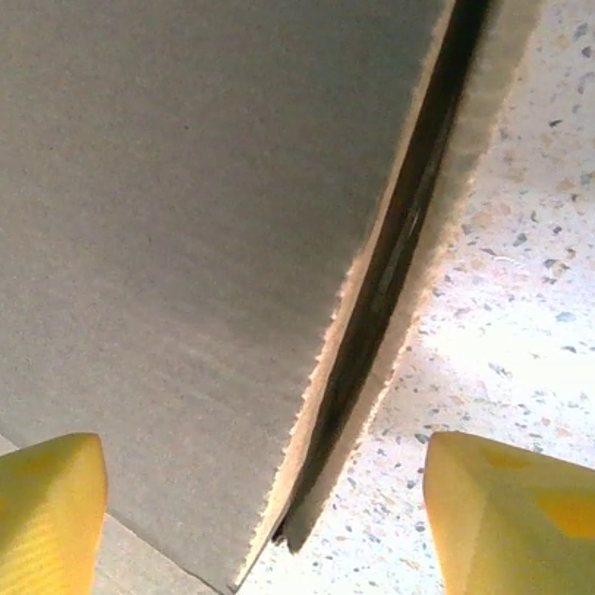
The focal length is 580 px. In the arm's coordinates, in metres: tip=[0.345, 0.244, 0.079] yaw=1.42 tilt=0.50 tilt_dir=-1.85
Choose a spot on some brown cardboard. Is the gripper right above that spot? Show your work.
Brown cardboard: at (98, 126)
Where the gripper would land: (313, 395)
Offset right in the image: about -0.049 m
Offset up in the image: about 0.046 m
Image right, in the arm's axes = (cos(yaw), sin(yaw)) = (cos(1.42), sin(1.42)) = (0.150, 0.989)
Image up, in the arm's axes = (-sin(yaw), cos(yaw)) = (-0.989, 0.150)
Move = offset right * image right + offset up * image up = -0.049 * (0.150, 0.989) + 0.046 * (-0.989, 0.150) = (-0.053, -0.042) m
Target = tip + move = (0.345, 0.244) + (-0.053, -0.042) = (0.292, 0.202) m
Distance to move = sqrt((-0.053)^2 + (-0.042)^2) = 0.068 m
Lined up (within 0.02 m)? 0.068 >= 0.02, so no
